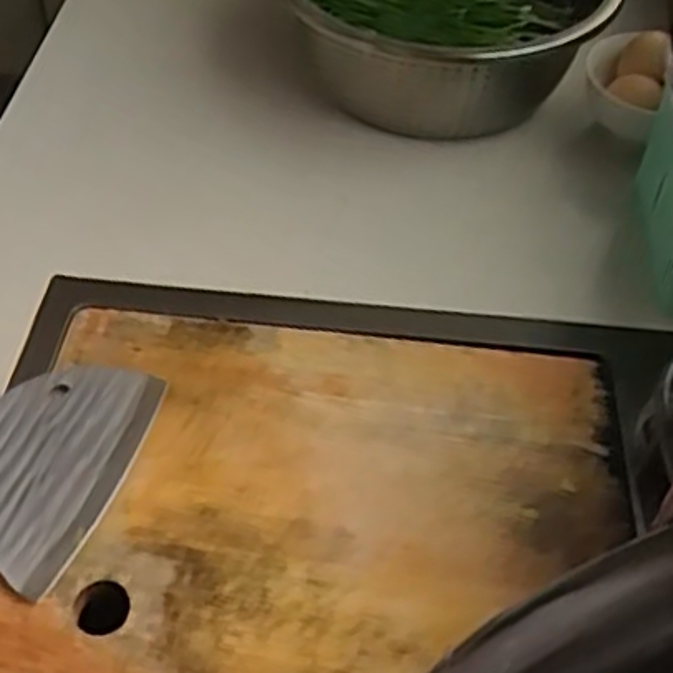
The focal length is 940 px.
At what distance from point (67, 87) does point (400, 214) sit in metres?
0.490

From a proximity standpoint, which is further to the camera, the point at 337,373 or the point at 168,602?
the point at 337,373

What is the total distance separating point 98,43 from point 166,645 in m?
0.786

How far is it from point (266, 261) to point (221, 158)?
0.124m

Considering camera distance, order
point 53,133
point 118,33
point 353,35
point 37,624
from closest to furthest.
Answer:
point 37,624
point 353,35
point 118,33
point 53,133

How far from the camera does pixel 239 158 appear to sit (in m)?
1.001

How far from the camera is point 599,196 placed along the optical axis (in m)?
0.778

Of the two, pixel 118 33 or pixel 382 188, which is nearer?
pixel 382 188

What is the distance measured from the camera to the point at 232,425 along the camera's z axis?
582 mm

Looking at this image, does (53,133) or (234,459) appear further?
(53,133)

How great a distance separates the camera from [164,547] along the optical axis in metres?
0.526

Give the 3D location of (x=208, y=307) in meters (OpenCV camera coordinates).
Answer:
(-0.089, -0.020, 0.650)

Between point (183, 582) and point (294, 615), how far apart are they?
62mm

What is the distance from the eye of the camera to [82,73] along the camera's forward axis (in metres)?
1.107

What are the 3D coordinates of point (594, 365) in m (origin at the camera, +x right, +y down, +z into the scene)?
(0.165, 0.018, 0.622)

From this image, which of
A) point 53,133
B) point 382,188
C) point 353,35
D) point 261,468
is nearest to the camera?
point 261,468

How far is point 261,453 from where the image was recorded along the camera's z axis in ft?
1.866

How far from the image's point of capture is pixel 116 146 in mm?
1121

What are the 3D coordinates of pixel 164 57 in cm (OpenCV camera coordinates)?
(-19.0, -30.9, 101.7)

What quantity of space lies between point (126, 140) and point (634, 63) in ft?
1.989

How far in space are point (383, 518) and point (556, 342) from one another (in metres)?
0.178

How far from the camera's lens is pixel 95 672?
0.481m

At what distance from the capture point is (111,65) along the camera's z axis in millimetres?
1076
